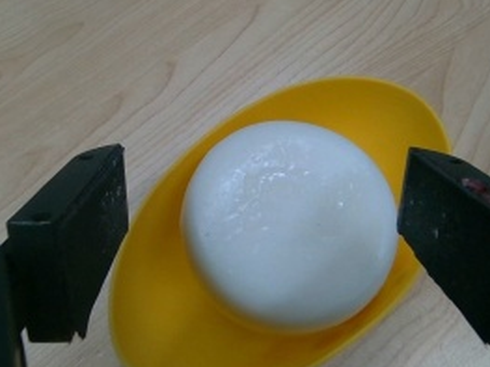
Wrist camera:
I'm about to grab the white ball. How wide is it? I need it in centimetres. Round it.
6
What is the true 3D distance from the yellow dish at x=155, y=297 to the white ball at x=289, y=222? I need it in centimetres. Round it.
5
